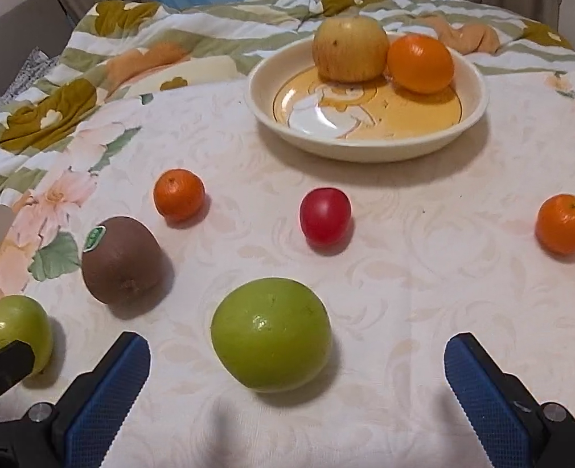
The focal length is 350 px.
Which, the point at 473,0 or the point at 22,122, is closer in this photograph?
the point at 22,122

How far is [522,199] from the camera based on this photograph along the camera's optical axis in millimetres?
199

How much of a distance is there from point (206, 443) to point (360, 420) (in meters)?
0.07

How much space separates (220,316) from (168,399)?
0.220 ft

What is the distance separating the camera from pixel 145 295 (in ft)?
0.67

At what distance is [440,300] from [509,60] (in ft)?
2.65

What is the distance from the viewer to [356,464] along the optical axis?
0.13 metres

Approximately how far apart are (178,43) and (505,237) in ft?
2.98

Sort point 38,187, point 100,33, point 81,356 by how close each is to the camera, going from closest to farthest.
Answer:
point 81,356 → point 38,187 → point 100,33

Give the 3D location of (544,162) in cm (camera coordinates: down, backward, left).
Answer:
(-5.7, -21.5, -20.0)

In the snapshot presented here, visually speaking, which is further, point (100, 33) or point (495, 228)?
point (100, 33)

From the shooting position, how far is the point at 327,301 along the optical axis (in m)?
0.18

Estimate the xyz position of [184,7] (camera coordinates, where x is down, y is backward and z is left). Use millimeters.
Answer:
(-1060, -1338, 490)

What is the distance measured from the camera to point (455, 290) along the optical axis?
0.566ft

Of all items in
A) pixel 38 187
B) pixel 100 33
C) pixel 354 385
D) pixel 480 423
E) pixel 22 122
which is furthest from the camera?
pixel 100 33

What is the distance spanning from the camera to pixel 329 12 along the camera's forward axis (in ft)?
3.07

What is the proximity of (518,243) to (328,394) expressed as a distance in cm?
14.4

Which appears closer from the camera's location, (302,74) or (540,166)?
(540,166)

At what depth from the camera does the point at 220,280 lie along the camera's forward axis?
20.3cm

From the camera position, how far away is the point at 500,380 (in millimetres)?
76

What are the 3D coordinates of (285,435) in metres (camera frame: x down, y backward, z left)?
(0.094, -0.144, 0.001)

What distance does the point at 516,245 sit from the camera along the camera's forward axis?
18.0 centimetres

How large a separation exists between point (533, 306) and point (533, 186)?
98mm
